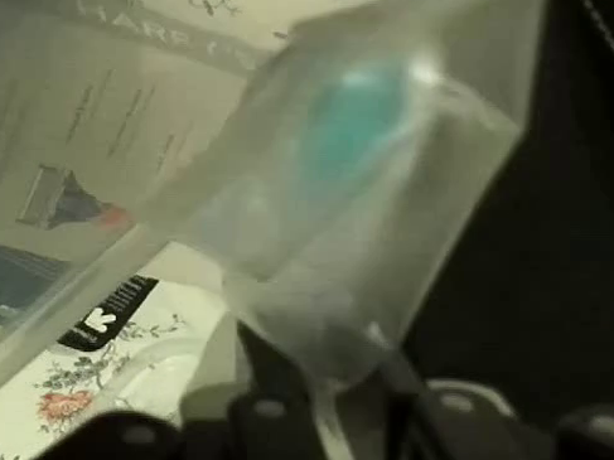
- From the viewpoint of this shot, is the point at x=612, y=340 under 60 centimeters away?
- Yes
- Taking the point at x=503, y=445 as the reference, how far behind it is the point at x=59, y=203 in depth (centimeters)?
- About 26.2 centimeters
- What's the camera's distance to the point at x=578, y=149 (centimeters)?
- About 37.6 centimeters
- i need the depth for the point at x=83, y=175
[centimeters]
- About 38.0 centimeters
- what is distance between the point at x=59, y=203 and the point at x=538, y=445
[centimeters]
- About 29.1 centimeters
- What distance is the point at x=538, y=445 from the camera at (centimeters)?
- About 13.3 centimeters
